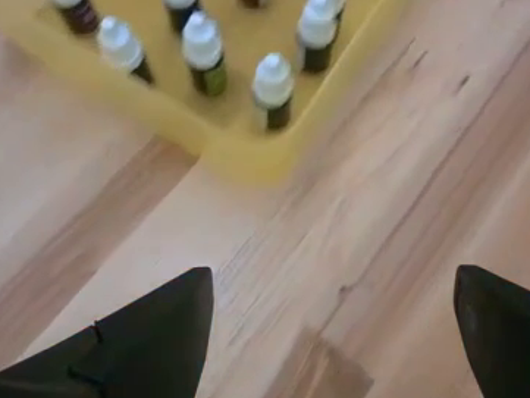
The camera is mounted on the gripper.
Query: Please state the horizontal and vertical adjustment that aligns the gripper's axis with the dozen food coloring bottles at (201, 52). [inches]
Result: left by 2.1 inches; up by 1.9 inches
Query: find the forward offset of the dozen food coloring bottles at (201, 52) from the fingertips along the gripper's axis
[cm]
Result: 13.3 centimeters
